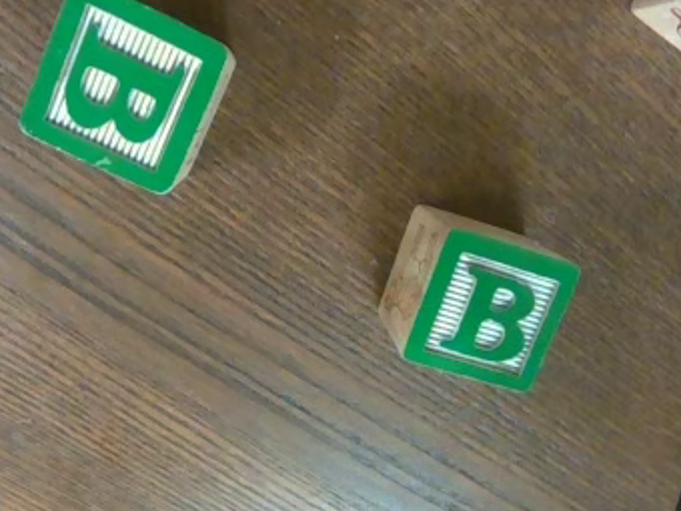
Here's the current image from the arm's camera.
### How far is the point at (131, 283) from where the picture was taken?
It's about 16 centimeters away.

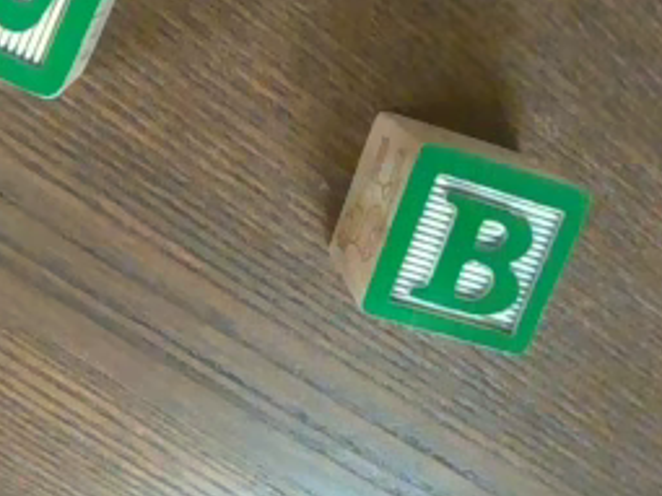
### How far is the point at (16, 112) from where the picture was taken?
It's about 15 centimeters away.

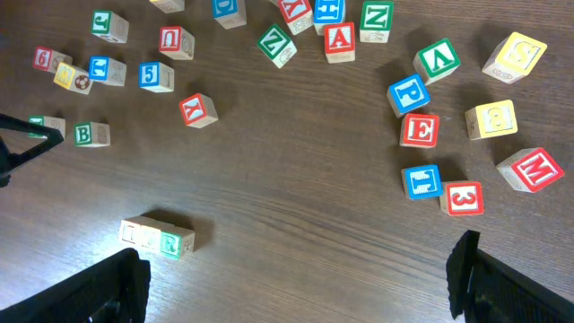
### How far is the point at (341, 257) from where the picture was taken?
It's about 33 centimeters away.

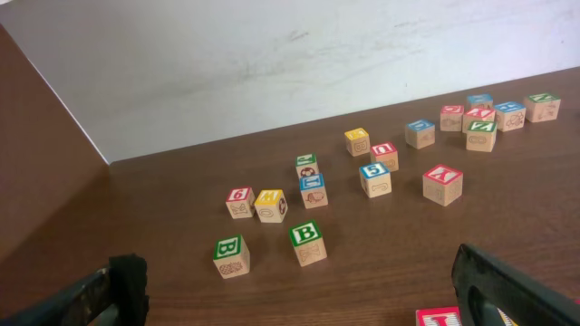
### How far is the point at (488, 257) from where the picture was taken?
It's about 8 centimeters away.

